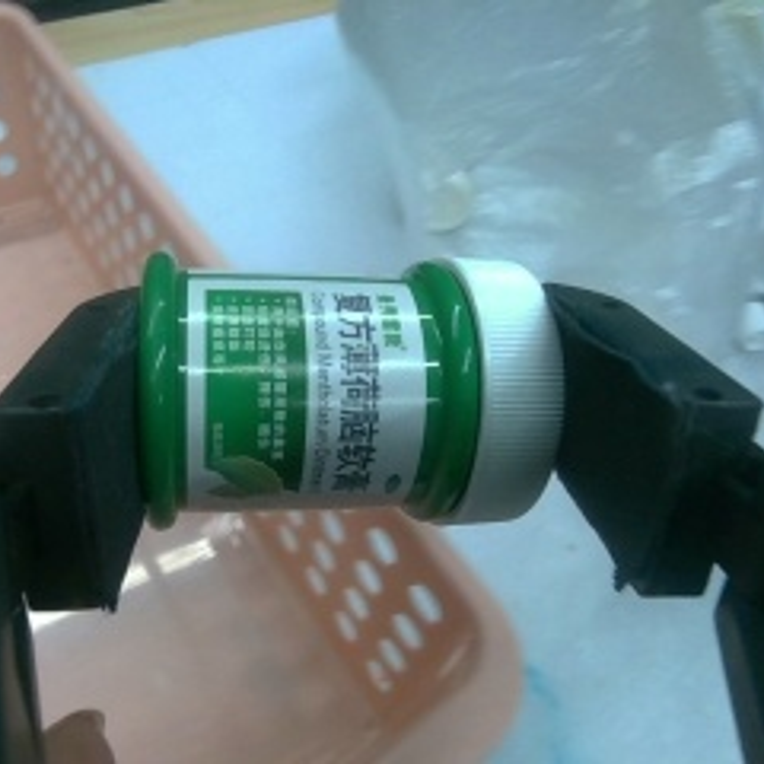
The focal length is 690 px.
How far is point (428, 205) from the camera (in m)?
0.321
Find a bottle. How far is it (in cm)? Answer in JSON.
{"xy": [342, 393], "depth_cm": 8.2}
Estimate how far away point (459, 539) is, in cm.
22.8
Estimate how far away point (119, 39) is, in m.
0.426
